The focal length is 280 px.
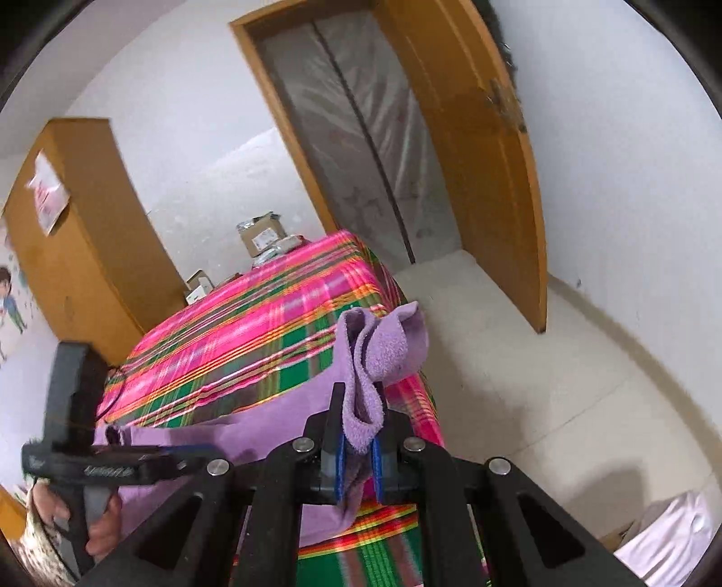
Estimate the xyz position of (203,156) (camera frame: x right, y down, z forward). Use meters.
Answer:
(-0.855, -0.887, 1.175)

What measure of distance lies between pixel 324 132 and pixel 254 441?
5.752ft

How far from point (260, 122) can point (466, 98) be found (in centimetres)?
102.6

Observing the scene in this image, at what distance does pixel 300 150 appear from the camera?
48.89 inches

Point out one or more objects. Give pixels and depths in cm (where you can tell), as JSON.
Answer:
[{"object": "open wooden door", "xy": [479, 149], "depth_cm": 93.8}, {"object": "wooden cabinet", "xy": [86, 226]}, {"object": "plaid tablecloth", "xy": [271, 325], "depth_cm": 41.5}]

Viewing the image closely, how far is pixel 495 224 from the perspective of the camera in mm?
1136

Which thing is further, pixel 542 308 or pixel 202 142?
pixel 202 142

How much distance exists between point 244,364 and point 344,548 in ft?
0.91

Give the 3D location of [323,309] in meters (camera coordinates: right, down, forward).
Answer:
(-0.048, -0.011, 0.391)

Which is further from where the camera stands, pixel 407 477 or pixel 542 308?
pixel 542 308

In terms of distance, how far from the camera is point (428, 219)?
180.6 centimetres

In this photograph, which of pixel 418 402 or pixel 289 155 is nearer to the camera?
pixel 418 402

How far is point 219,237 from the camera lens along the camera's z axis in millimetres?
1427

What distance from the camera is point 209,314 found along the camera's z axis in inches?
23.72

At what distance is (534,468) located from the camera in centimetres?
63.3

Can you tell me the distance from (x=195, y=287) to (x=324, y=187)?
1021 mm

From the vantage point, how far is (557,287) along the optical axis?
117.7 centimetres

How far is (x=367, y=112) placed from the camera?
1.39 meters
